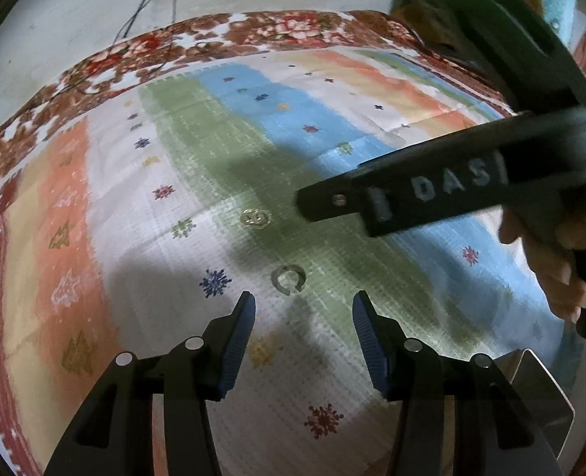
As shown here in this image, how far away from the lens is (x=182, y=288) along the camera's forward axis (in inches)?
6.47

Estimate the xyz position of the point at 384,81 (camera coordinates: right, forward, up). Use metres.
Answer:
(0.196, 0.438, 0.344)

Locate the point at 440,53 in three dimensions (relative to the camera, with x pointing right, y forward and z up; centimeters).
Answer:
(67.9, 76.2, 86.9)

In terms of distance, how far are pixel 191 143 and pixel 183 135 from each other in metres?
0.03

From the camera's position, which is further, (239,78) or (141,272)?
(239,78)

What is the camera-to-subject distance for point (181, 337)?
5.67 inches

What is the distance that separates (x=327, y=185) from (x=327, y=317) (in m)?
0.09

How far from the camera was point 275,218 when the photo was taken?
205mm

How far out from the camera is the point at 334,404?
12.6 cm

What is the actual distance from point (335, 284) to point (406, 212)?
0.394 feet

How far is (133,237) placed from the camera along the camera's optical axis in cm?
18.4

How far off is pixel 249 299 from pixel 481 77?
1.18 m

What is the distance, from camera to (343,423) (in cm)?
11.8

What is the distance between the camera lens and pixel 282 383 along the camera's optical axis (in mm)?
133

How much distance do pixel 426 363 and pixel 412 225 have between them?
4.6 centimetres

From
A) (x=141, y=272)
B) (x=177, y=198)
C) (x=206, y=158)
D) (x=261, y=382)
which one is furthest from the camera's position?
(x=206, y=158)

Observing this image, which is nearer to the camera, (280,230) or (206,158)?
(280,230)

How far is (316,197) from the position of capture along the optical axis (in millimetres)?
117

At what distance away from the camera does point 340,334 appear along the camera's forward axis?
154 mm

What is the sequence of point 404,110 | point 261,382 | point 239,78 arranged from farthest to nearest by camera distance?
point 239,78
point 404,110
point 261,382

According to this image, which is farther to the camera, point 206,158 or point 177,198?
point 206,158

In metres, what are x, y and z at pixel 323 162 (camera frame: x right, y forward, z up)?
(0.032, 0.251, 0.079)

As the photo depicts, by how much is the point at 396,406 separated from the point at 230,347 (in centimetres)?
12.2
